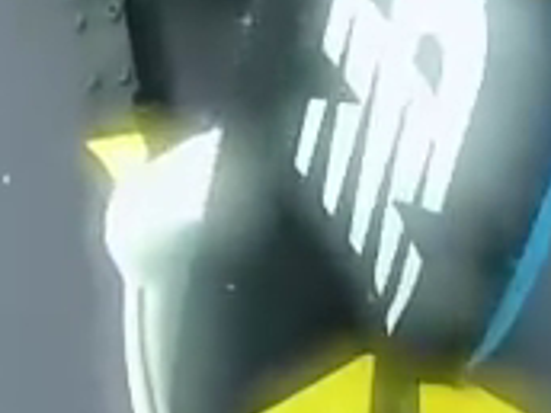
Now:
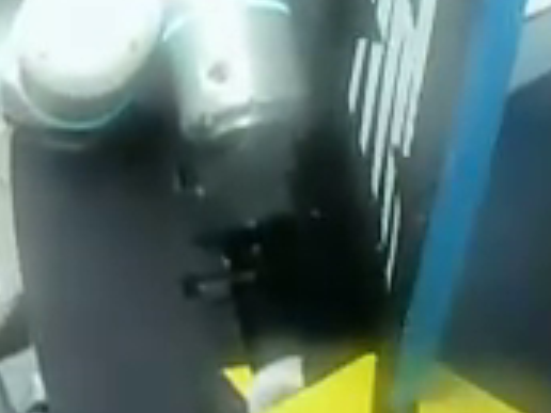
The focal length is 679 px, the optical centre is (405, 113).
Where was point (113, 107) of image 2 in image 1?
out of view
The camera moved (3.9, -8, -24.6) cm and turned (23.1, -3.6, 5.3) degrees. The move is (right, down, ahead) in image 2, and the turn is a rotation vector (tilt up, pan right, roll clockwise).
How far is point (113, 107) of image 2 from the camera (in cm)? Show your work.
In image 1: out of view, so can't triangulate
Depth ≈ 49.2 cm
